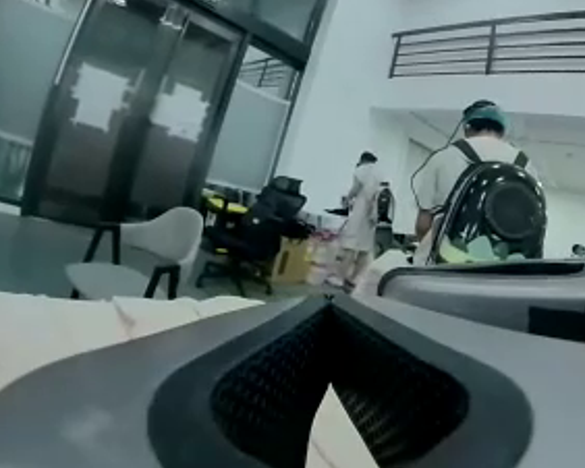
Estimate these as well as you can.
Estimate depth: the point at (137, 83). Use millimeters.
2706 mm

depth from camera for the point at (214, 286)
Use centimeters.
261.0 cm

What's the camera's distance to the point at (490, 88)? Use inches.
115.3 in

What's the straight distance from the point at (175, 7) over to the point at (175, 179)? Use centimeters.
182.9 cm

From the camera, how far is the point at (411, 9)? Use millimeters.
3757 mm

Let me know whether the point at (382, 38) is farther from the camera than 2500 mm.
yes

